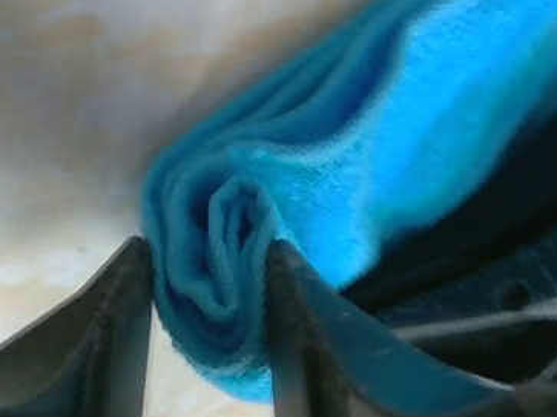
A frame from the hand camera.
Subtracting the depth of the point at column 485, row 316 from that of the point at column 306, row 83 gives -47 mm.
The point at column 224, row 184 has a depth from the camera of 145 mm.
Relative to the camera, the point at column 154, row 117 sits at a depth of 141 mm.
